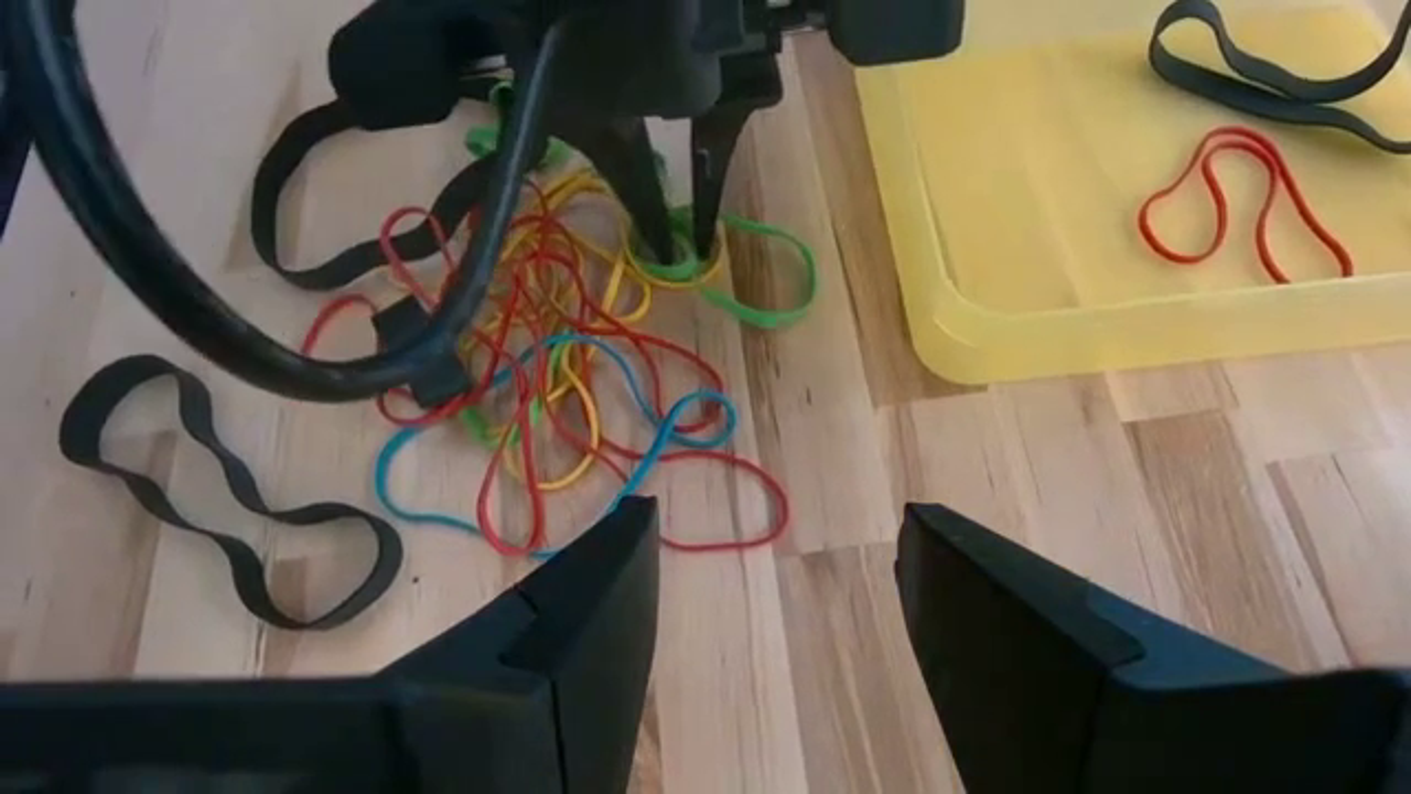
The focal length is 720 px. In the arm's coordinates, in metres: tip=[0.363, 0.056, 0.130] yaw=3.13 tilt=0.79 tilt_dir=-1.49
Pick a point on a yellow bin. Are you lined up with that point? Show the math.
Yellow bin: at (1030, 133)
Spot straight below the gripper: (791, 629)
Offset right in the picture ≈ 0.110 m
Offset up in the picture ≈ 0.202 m
Picture right, in the arm's axes = (cos(yaw), sin(yaw)) = (cos(3.13), sin(3.13)) = (-1.000, 0.012)
Picture up, in the arm's axes = (-sin(yaw), cos(yaw)) = (-0.012, -1.000)
Move = offset right · picture right + offset up · picture up = 0.110 · (-1.000, 0.012) + 0.202 · (-0.012, -1.000) = (-0.112, -0.201) m
Goal = tip + move = (0.363, 0.056) + (-0.112, -0.201) = (0.251, -0.145) m
Distance to move = √((-0.112)² + (-0.201)²) = 0.230 m
Lined up (within 0.02 m)? 0.230 ≥ 0.02, so no
